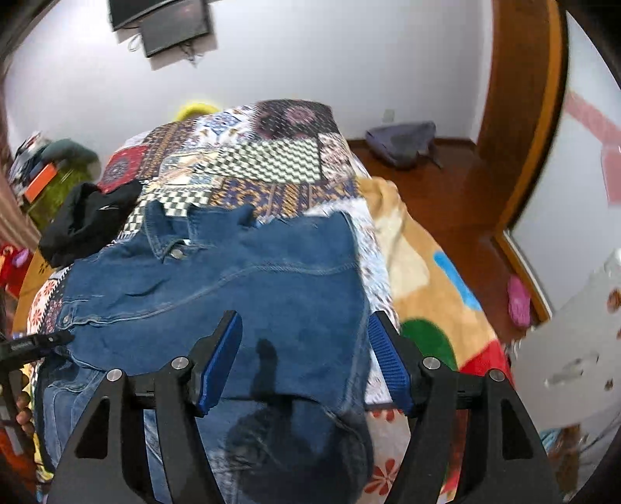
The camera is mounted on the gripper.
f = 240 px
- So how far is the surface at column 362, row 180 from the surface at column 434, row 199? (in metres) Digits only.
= 1.01
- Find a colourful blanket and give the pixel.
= column 426, row 290
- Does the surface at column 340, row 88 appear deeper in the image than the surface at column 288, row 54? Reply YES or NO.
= YES
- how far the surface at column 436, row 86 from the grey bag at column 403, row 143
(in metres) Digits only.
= 0.63
